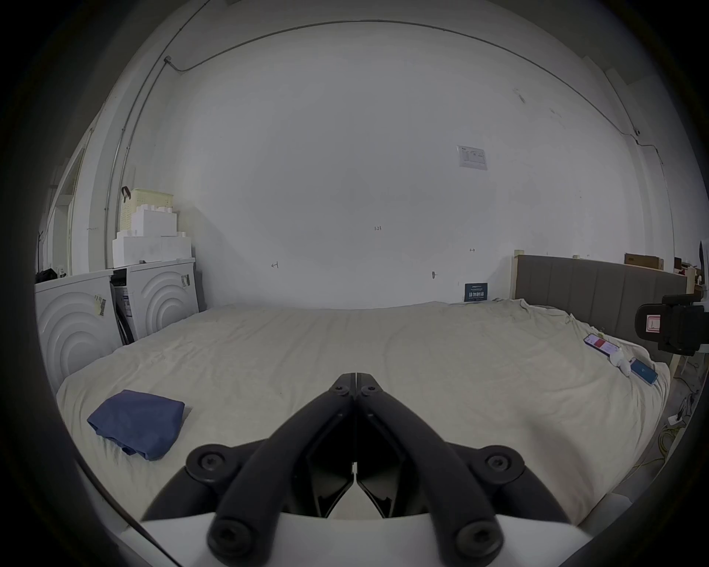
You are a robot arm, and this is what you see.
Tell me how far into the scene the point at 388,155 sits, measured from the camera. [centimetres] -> roughly 112.3cm
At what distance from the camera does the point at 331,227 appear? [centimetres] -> roughly 120.7cm
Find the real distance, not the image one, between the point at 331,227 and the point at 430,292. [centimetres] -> roughly 71.6cm
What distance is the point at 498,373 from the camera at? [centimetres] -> roughly 44.6cm
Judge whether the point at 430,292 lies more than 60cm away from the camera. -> yes
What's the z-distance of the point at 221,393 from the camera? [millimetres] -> roughly 396mm
